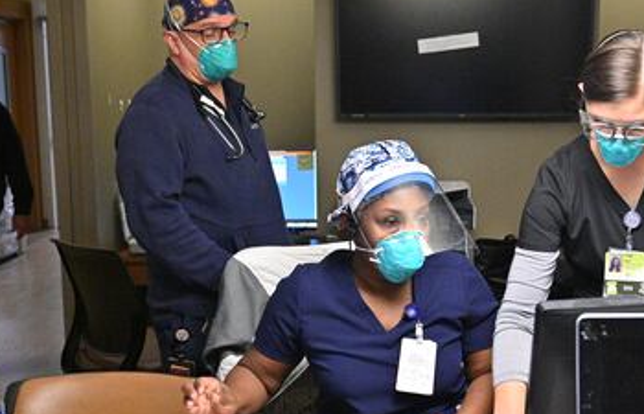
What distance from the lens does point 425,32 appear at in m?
4.14

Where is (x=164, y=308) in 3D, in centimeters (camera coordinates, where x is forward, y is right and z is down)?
(259, -44, 28)

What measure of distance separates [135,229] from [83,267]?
2.65ft

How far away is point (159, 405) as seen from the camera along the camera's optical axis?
2.01 meters

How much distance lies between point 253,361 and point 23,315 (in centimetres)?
448

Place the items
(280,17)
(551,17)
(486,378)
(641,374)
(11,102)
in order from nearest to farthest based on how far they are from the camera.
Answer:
(641,374) → (486,378) → (551,17) → (280,17) → (11,102)

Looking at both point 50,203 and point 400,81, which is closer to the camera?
point 400,81

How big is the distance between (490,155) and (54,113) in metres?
1.95

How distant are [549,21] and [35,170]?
21.1ft

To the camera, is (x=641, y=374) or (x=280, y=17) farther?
(x=280, y=17)

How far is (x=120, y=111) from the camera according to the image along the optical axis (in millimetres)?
4681

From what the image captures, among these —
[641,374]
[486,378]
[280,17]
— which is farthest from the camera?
[280,17]

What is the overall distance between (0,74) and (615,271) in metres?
8.09

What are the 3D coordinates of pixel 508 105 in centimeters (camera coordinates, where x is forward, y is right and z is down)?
(416, 85, -46)

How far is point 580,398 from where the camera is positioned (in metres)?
0.97

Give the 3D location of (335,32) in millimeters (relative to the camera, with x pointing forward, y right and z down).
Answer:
(4156, 64, -777)

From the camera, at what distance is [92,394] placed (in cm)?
201

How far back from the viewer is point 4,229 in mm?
8034

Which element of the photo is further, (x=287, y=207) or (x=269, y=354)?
(x=287, y=207)

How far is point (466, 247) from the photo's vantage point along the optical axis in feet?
8.36

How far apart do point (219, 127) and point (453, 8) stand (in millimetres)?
1824

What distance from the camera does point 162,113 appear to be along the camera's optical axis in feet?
8.29

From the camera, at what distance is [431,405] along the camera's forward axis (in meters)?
1.92
